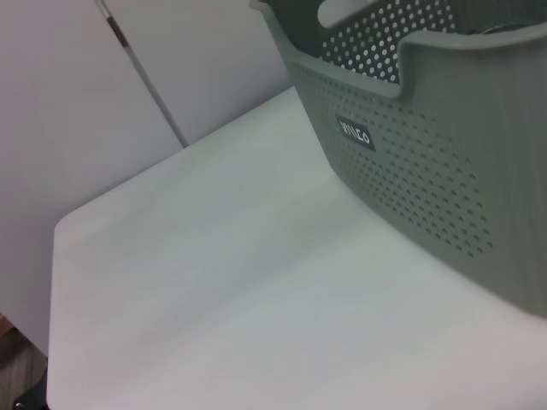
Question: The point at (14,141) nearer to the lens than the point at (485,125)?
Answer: no

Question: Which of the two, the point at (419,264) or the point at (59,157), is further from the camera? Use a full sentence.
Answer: Comparing the point at (419,264) with the point at (59,157), the object at greater depth is the point at (59,157).

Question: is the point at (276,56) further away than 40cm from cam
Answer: yes

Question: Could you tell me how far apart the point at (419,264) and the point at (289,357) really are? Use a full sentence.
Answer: The vector from the point at (419,264) to the point at (289,357) has a length of 12.4cm.

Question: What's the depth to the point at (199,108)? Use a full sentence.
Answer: The camera depth at the point at (199,108) is 78.1cm.

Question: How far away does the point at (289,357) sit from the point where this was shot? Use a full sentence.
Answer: The camera sees the point at (289,357) at a depth of 38.8cm.

